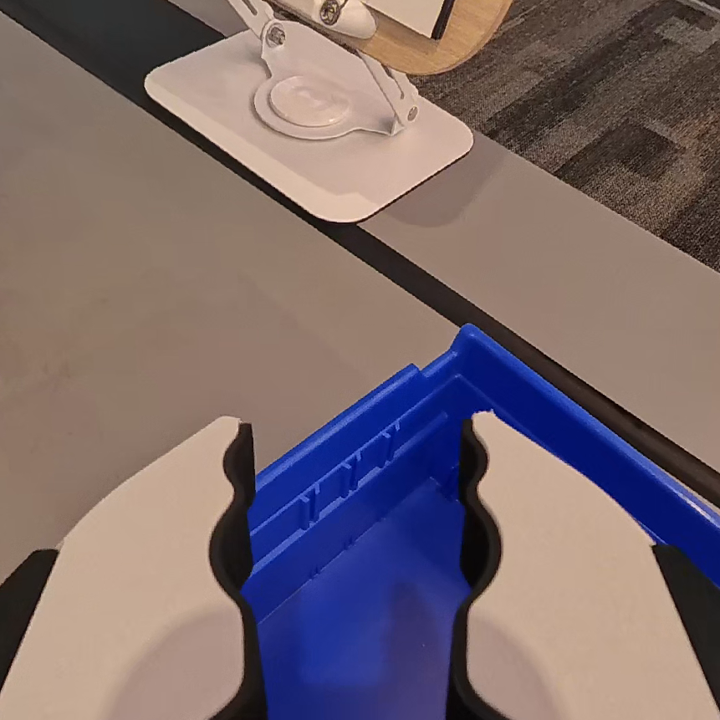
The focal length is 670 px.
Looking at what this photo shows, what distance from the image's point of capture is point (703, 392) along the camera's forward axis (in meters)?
0.417

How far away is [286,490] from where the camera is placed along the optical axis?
250mm

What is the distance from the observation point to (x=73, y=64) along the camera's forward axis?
57.2cm

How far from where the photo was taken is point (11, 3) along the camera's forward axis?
618 mm

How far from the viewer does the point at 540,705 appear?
2.61 inches

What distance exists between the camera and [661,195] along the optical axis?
178.0cm

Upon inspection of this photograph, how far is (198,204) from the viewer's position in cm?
48.2

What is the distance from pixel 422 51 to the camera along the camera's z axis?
37.0 centimetres

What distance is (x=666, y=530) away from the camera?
10.26 inches
